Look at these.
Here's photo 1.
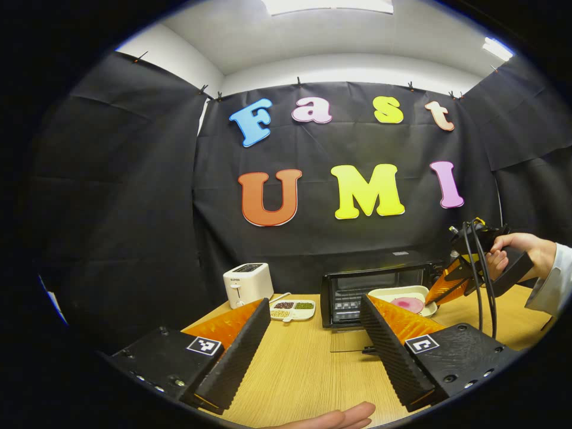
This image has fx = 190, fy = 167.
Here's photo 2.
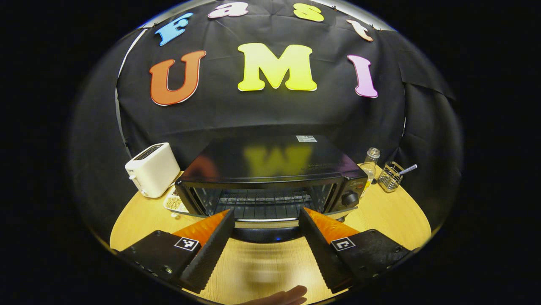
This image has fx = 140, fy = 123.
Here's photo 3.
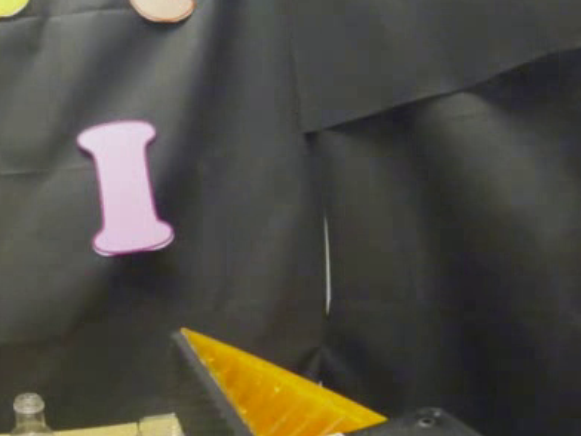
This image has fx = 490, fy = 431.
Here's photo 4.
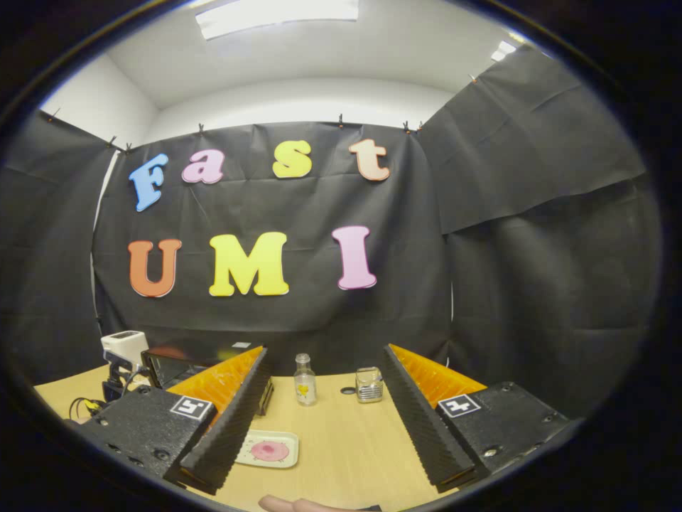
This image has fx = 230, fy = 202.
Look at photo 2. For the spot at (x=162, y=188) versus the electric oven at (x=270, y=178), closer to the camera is the electric oven at (x=270, y=178).
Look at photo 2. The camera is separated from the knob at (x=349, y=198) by 18.5 centimetres.
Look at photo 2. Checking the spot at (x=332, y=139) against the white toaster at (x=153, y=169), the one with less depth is the white toaster at (x=153, y=169).
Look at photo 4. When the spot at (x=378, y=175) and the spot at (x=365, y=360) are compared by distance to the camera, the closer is the spot at (x=365, y=360).
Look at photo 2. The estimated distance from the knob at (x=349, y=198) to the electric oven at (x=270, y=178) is 14.0 centimetres.
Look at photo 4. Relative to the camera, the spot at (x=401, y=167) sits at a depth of 108.5 centimetres.
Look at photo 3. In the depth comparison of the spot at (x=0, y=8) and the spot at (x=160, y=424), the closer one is the spot at (x=160, y=424).
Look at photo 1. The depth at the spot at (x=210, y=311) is 79.4 centimetres.
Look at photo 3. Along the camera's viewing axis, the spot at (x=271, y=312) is 111.5 centimetres out.
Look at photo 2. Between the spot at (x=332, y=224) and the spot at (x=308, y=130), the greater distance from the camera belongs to the spot at (x=308, y=130).
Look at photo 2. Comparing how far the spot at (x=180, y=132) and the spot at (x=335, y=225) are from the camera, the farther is the spot at (x=180, y=132).
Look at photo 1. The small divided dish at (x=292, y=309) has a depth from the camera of 52.3 centimetres.
